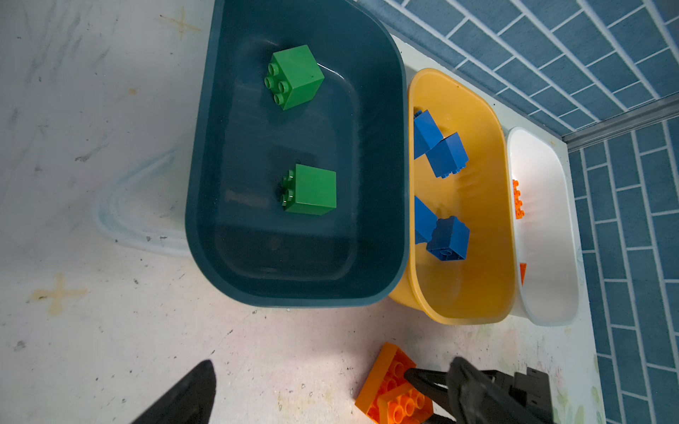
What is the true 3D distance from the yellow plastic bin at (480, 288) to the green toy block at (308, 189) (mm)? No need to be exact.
240mm.
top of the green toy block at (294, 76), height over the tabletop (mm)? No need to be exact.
33mm.
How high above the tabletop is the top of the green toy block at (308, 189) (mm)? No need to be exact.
34mm.
